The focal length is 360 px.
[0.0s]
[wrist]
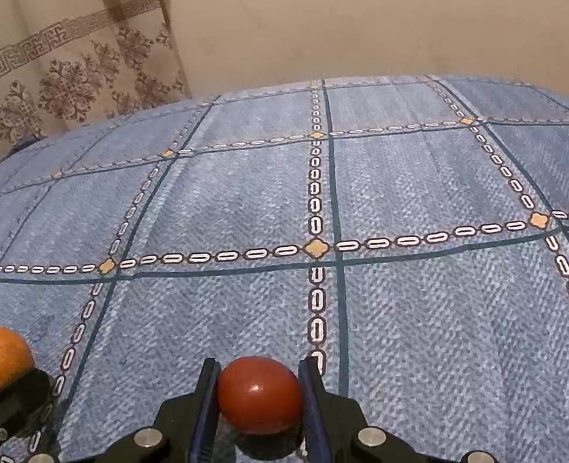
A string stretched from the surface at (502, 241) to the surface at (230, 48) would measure ninety-nine centimetres.
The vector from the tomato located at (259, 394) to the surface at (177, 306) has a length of nine centimetres.
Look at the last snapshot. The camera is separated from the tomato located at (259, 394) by ten centimetres.
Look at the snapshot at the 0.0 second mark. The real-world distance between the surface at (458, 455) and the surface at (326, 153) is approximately twenty-one centimetres.
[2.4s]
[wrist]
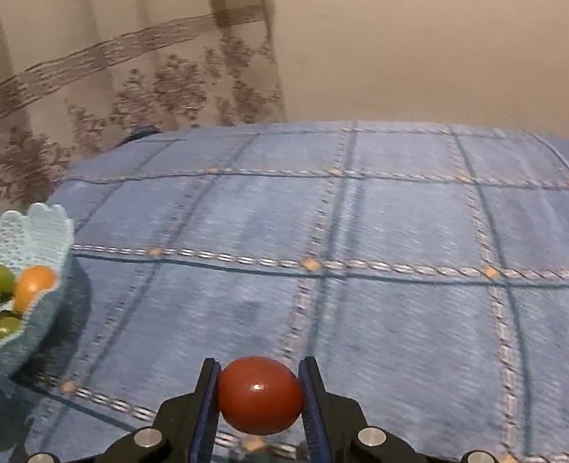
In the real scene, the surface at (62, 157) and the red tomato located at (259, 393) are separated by forty-nine centimetres, point to point.
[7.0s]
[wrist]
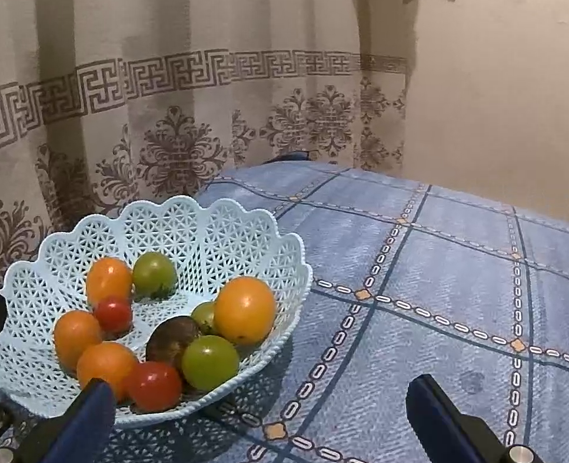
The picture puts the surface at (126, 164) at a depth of thirty-four centimetres.
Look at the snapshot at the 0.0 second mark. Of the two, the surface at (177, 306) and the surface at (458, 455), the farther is the surface at (177, 306).
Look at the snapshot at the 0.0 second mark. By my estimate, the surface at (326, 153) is twenty-six centimetres from the camera.
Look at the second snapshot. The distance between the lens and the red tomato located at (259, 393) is ten centimetres.
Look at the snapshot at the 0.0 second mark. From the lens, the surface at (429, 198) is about twenty centimetres away.
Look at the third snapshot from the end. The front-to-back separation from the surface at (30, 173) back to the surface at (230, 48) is sixty centimetres.
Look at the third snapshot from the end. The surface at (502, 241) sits sixteen centimetres from the camera.
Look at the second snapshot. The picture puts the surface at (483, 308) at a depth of twenty centimetres.
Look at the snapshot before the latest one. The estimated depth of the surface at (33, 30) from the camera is thirty-six centimetres.
